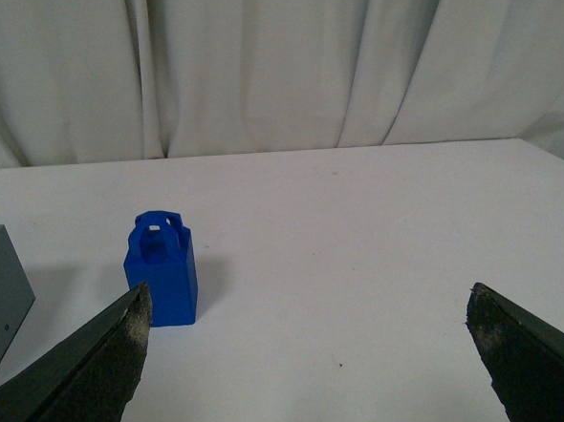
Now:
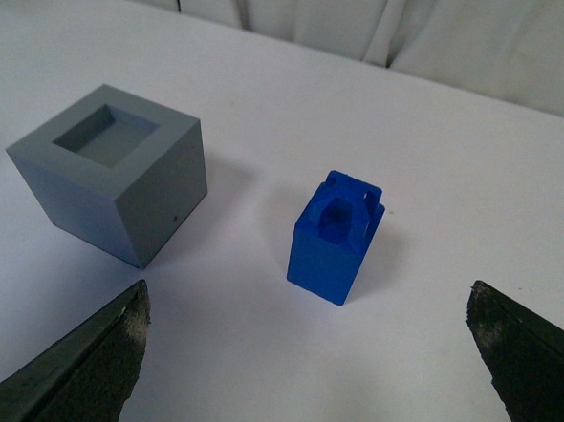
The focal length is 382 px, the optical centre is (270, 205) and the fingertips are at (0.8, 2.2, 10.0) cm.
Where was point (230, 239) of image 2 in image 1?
[74, 322]
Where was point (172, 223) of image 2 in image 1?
[6, 333]
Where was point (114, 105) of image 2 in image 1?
out of view
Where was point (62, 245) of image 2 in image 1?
out of view
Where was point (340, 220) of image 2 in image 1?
[158, 248]
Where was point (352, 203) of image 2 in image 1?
[159, 226]
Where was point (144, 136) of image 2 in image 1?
out of view
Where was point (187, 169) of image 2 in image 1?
[6, 275]
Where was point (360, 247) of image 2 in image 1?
[180, 256]
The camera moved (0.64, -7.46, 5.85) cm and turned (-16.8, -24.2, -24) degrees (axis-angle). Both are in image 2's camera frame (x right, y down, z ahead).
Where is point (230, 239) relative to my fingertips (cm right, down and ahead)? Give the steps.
In image 1: (74, 322)
Lens distortion: small
With the camera's turn undone = (74, 322) rotated by (16.8, 24.2, 24) degrees = (245, 156)
Parallax in y = 156 − 239 = -83 px
Pixels from centre = 156 − 205 = -49 px
Depth = (focal length × move down − pixels from centre × move ahead) / parallax = (382 × (-7.46) − (-49) × 5.85) / (-83) = (-2849.72 − (-286.65)) / (-83) = -2563.07 / (-83) = 30.9 cm
Right of the camera = (x − centre x) × depth / focal length = (230 − 270) × 30.9 / 382 = -3.2 cm
Down from the camera = (y − centre y) × depth / focal length = (239 − 205) × 30.9 / 382 = 2.8 cm
Offset = (right, down, depth) − fingertips = (-3.2, 2.8, 30.9) − (0.8, 2.2, 10.0) = (-4.0, 0.6, 20.9) cm
If I closed now, would that point be between the fingertips? no
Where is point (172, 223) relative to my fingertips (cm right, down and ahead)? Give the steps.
In image 1: (6, 333)
Lens distortion: small
With the camera's turn undone = (6, 333) rotated by (16.8, 24.2, 24) degrees = (197, 141)
Parallax in y = 141 − 223 = -82 px
Pixels from centre = 141 − 205 = -64 px
Depth = (focal length × move down − pixels from centre × move ahead) / parallax = (382 × (-7.46) − (-64) × 5.85) / (-82) = (-2849.72 − (-374.4)) / (-82) = -2475.32 / (-82) = 30.2 cm
Right of the camera = (x − centre x) × depth / focal length = (172 − 270) × 30.2 / 382 = -7.7 cm
Down from the camera = (y − centre y) × depth / focal length = (223 − 205) × 30.2 / 382 = 1.4 cm
Offset = (right, down, depth) − fingertips = (-7.7, 1.4, 30.2) − (0.8, 2.2, 10.0) = (-8.5, -0.8, 20.2) cm
If I closed now, would that point be between the fingertips? no
